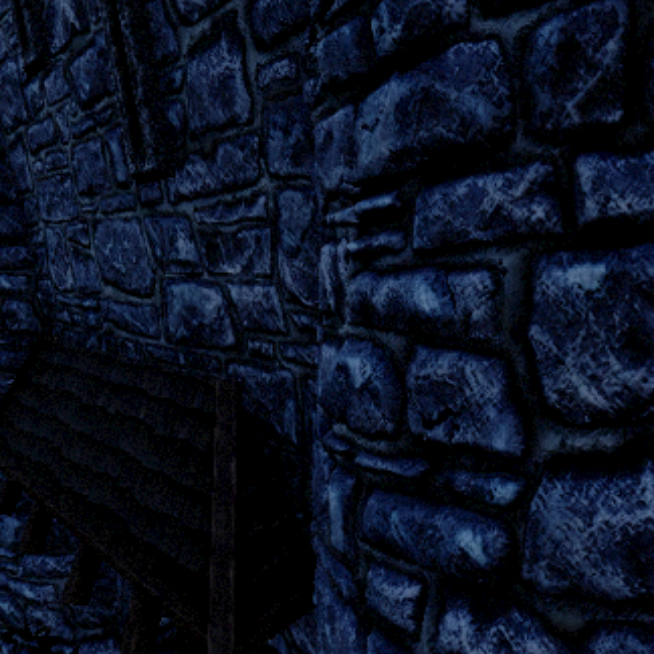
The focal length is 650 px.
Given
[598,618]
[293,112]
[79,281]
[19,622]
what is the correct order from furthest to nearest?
[19,622]
[79,281]
[293,112]
[598,618]

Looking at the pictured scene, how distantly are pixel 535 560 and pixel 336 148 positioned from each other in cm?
205

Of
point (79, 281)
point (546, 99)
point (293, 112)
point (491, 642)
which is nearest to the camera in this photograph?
point (546, 99)

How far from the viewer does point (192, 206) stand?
4970 millimetres

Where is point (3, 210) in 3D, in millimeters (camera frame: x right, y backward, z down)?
(-4286, -8245, -1558)

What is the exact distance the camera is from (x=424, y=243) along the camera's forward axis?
2765 mm

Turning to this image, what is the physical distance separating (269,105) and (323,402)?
1876mm

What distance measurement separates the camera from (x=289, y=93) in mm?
3797

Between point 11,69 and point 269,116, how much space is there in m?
4.99

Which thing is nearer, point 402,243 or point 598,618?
point 598,618

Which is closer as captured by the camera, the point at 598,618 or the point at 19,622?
the point at 598,618

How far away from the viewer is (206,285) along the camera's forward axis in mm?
5116

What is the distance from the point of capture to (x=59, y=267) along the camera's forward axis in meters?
7.57

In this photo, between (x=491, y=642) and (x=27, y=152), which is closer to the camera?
(x=491, y=642)

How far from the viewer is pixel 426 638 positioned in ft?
9.99

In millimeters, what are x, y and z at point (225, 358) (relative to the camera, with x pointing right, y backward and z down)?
(-824, -5197, 221)

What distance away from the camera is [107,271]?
6.52 m

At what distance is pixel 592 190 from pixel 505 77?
55 centimetres

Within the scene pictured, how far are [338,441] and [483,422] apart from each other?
1.10 metres

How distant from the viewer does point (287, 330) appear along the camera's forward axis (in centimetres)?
446

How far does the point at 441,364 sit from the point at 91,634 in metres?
8.26

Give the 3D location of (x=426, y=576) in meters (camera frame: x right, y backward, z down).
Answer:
(0.44, -3.08, 1.09)

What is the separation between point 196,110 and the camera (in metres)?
4.58
